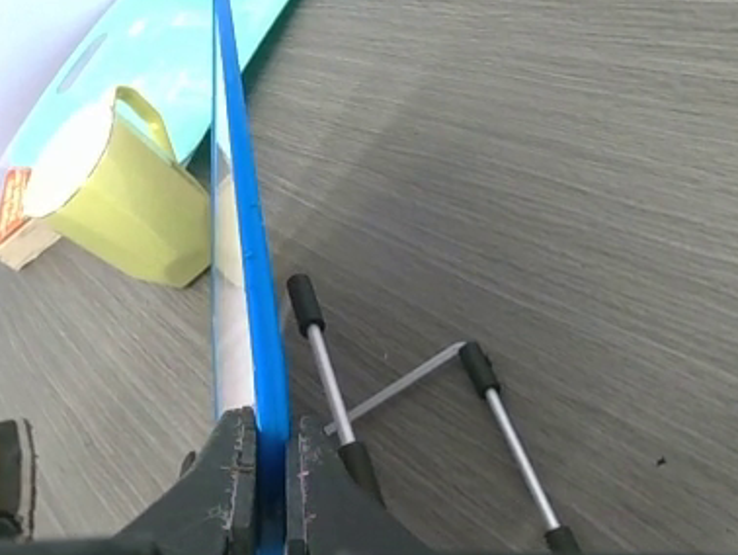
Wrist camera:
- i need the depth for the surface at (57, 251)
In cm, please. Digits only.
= 65.2
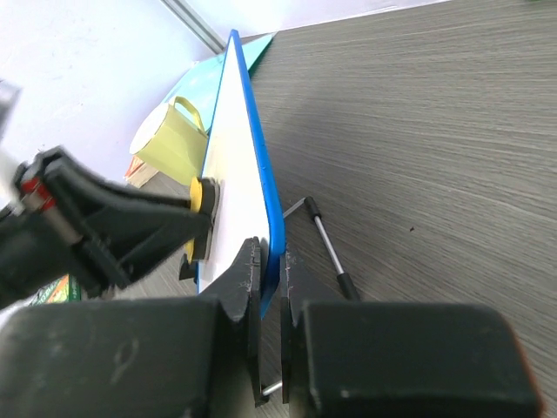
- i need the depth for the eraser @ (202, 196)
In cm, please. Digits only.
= 28.2
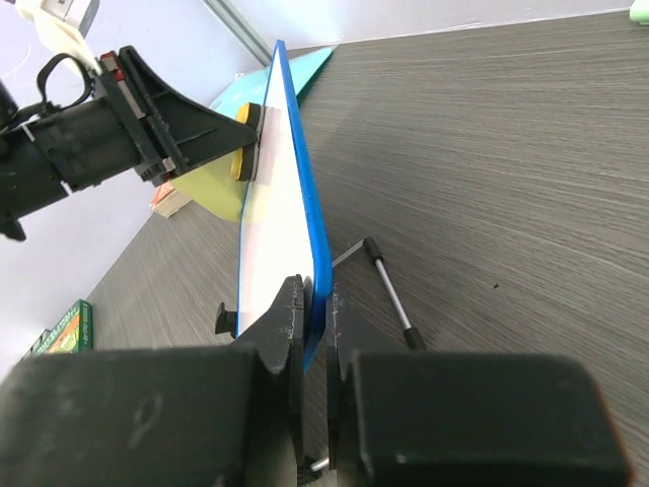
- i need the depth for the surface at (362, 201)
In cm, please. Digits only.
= 38.1
